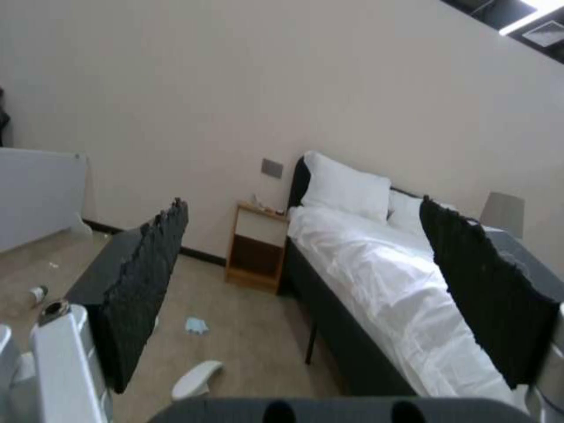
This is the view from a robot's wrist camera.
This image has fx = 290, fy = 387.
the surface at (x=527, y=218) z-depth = 2.878 m
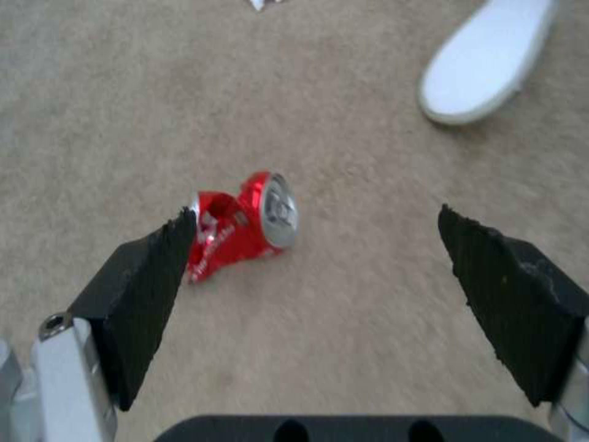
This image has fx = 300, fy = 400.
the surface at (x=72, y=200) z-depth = 0.343 m
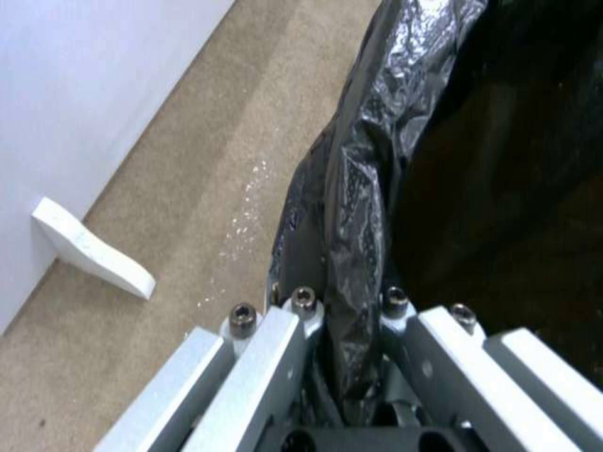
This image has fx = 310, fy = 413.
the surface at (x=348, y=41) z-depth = 0.844 m
